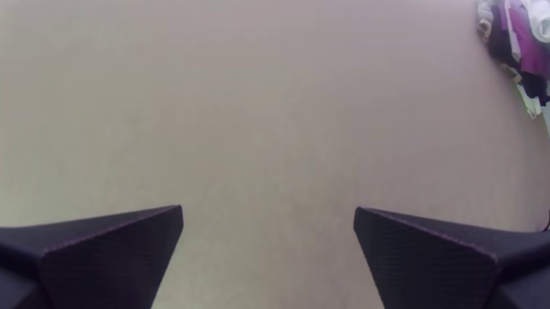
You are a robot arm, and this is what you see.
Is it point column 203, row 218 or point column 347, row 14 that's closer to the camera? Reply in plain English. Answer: Closer: point column 203, row 218
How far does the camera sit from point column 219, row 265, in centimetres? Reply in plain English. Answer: Looks like 27.0 centimetres.
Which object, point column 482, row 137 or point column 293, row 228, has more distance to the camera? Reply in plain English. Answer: That would be point column 482, row 137.
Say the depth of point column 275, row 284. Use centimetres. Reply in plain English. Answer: About 28.1 centimetres from the camera.
